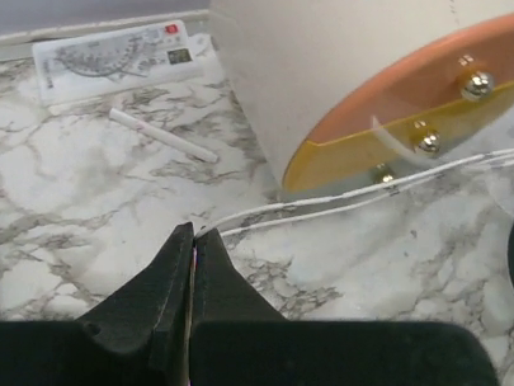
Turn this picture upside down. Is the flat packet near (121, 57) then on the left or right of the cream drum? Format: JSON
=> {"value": "right"}
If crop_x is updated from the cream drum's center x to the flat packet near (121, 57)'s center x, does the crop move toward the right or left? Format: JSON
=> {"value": "left"}
